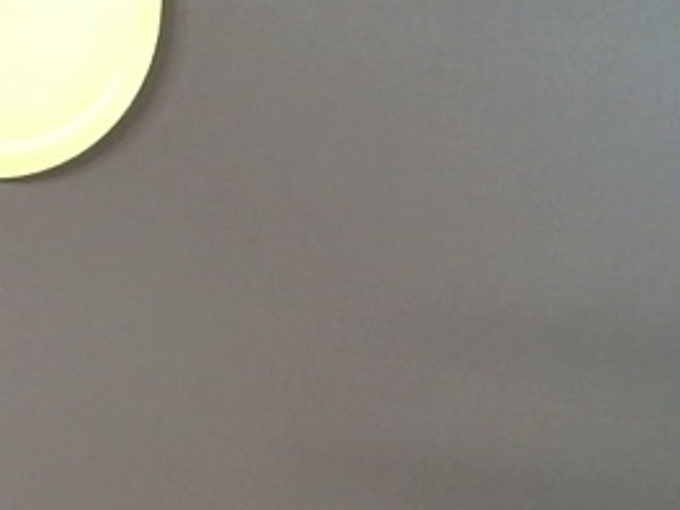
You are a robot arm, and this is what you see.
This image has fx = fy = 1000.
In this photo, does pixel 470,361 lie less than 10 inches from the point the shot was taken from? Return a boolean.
false
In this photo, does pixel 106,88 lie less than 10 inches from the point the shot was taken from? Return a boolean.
false
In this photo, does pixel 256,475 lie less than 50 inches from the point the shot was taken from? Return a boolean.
true
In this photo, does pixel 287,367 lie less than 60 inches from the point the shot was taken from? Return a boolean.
true
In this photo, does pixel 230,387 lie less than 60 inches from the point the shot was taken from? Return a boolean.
true
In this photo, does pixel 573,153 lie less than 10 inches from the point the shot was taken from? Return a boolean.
false
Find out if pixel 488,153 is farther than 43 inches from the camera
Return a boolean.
false
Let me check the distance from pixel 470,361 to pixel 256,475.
5.6 inches
